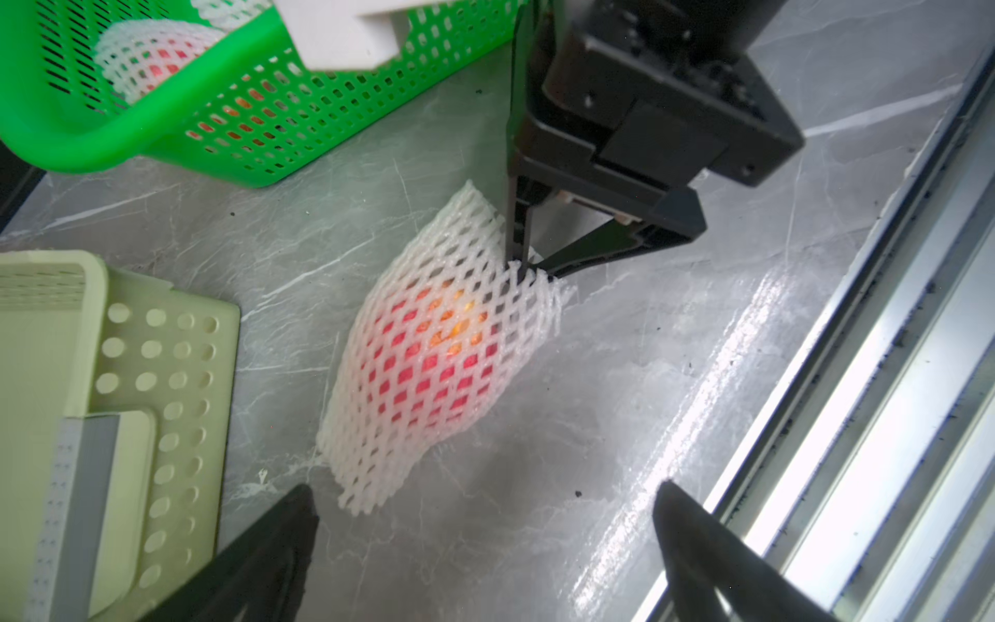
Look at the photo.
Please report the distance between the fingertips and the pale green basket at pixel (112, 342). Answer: 18.0 centimeters
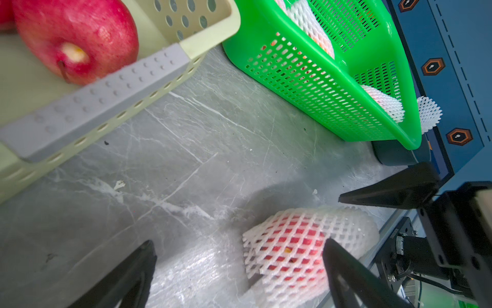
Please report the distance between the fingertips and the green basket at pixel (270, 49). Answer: 17.0 centimeters
